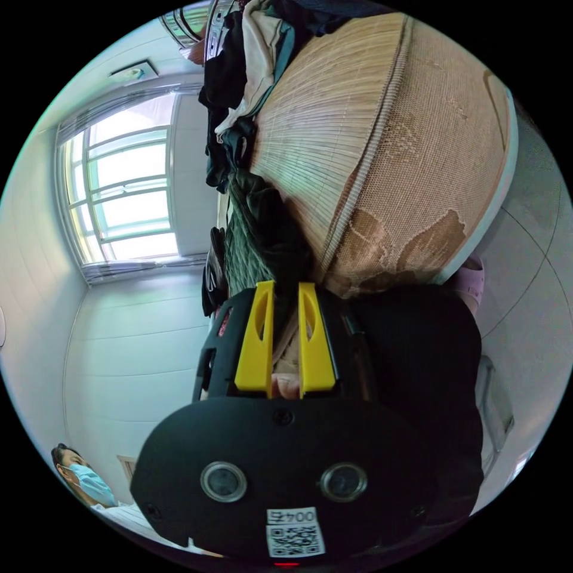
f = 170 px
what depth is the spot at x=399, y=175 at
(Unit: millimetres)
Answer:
100 millimetres, roughly.
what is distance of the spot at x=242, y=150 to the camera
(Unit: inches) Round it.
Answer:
It's about 16 inches away.
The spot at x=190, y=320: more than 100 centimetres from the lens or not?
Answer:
yes
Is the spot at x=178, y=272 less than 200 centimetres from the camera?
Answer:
no
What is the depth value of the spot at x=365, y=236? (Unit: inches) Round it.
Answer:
The camera is 6 inches from the spot at x=365, y=236.
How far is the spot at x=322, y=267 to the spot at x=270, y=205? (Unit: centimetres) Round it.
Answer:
Roughly 13 centimetres in a straight line.
